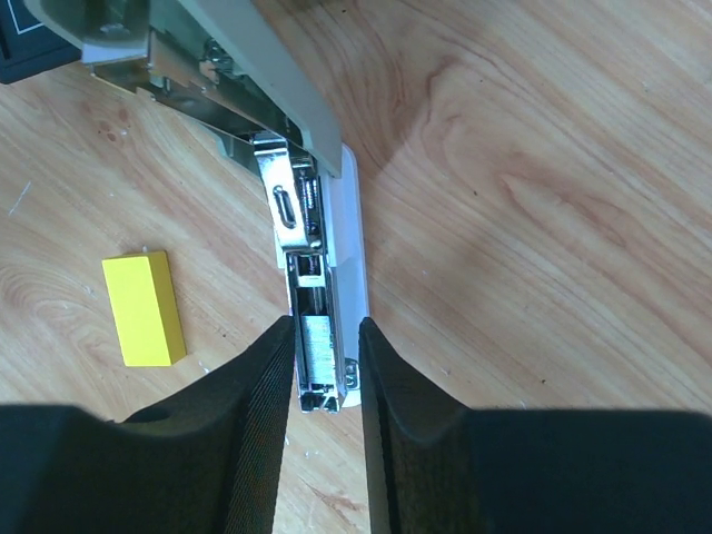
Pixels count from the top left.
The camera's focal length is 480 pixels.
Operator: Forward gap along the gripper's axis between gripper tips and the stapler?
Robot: Approx. 0.8 centimetres.
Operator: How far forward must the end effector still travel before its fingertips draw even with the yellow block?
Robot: 4.6 centimetres or so.
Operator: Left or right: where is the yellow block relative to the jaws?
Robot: Hmm, left.
